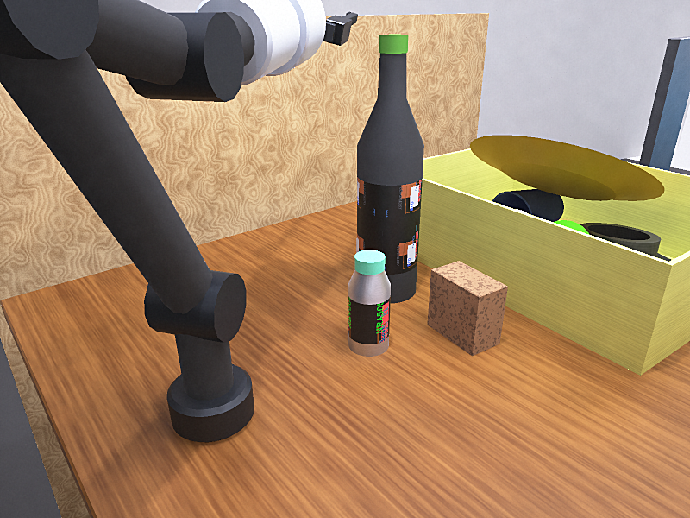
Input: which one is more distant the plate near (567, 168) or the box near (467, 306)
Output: The plate.
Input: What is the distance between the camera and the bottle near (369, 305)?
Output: Approximately 521 mm.
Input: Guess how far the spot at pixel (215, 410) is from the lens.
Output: Approximately 427 mm.
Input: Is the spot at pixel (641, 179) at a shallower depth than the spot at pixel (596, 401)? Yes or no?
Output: No.
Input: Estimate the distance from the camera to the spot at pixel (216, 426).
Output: Approximately 431 mm.
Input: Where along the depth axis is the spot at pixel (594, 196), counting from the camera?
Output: Approximately 713 mm.
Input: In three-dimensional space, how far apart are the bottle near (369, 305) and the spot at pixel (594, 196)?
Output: Approximately 389 mm.
